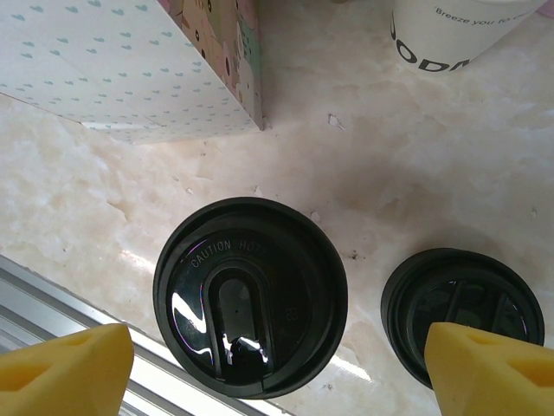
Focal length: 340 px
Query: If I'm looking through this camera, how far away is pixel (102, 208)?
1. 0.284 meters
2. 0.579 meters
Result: 1.
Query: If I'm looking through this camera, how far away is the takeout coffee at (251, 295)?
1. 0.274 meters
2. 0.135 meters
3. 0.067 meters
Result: 2.
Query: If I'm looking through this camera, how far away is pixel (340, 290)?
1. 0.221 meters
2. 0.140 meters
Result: 2.
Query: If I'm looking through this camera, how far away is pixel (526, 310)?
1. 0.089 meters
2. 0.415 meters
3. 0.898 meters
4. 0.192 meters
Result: 4.
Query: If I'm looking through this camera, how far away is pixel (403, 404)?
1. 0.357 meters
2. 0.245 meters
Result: 2.
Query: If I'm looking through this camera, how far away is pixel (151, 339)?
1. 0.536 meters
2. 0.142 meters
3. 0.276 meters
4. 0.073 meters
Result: 3.
